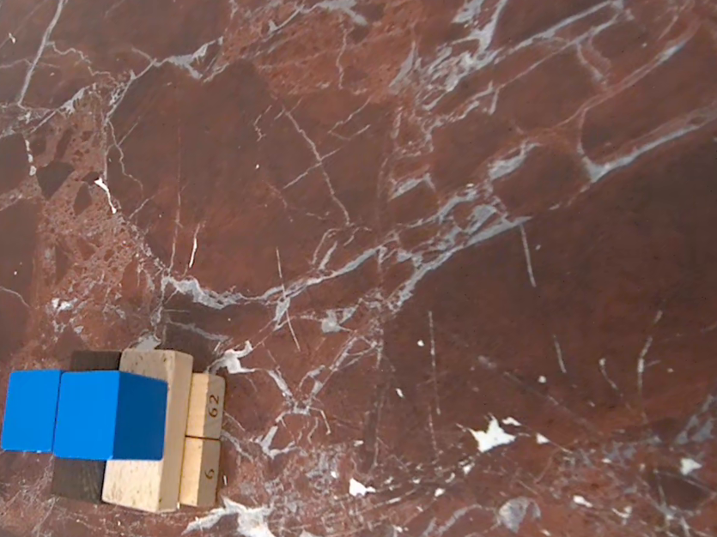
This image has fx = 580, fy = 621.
The 3D distance between the spot at pixel (289,417) and the spot at pixel (244,81) comes to 156 mm.
Comparing the spot at pixel (244,81) and the spot at pixel (346,515), the smaller distance from the camera belongs to the spot at pixel (346,515).
The actual distance between the spot at pixel (277,534) and the spot at pixel (481,255) is close to 126 mm.
The estimated distance from the spot at pixel (483,239) to the spot at pixel (346,515) is 107 mm.
Along the camera's viewing axis, the spot at pixel (289,417) is 234 mm out.
The spot at pixel (481,255) lies at roughly 228 mm from the camera.
The spot at pixel (483,239) appears at a camera distance of 229 mm.
